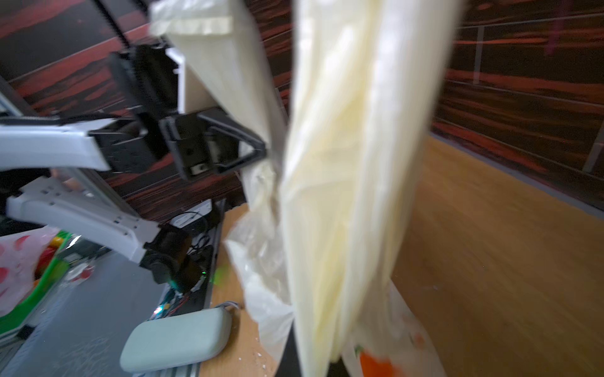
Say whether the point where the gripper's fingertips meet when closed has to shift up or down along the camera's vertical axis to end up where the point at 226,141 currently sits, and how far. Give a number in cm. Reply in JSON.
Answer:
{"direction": "up", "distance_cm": 9.5}

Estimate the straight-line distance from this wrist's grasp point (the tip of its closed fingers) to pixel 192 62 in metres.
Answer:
0.176

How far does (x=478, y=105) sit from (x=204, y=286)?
0.763m

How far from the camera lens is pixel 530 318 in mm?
278

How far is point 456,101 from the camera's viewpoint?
0.566 metres

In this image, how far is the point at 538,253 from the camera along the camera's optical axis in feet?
1.087

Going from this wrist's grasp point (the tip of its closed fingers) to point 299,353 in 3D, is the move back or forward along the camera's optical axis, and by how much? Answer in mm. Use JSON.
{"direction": "back", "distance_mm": 32}

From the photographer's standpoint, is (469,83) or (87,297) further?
(87,297)

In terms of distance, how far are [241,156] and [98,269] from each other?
0.803 metres

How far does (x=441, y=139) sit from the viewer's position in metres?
0.650

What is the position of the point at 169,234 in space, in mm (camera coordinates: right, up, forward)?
(-287, -94, 434)

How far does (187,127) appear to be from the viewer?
0.210m

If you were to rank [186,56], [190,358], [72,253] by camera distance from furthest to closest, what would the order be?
[72,253]
[190,358]
[186,56]

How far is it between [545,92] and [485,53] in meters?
0.137

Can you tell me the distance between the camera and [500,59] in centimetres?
42.1

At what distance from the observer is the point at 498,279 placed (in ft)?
1.057

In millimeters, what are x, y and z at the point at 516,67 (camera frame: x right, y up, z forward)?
(393, 212, 401)

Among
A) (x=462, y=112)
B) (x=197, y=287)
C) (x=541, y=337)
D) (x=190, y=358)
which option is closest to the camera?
(x=541, y=337)

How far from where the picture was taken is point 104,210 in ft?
1.261

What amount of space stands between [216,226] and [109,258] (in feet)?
1.306

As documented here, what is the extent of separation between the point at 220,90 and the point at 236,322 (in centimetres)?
39.3

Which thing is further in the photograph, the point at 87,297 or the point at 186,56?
the point at 87,297

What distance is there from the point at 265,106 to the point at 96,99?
2.102 feet

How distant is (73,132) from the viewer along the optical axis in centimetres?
27.5

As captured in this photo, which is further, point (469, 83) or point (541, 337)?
point (469, 83)

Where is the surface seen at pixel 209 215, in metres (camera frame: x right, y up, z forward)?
(-0.303, -0.086, 0.645)

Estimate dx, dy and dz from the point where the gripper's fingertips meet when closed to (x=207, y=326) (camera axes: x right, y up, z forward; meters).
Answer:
(-0.175, -0.179, 0.273)
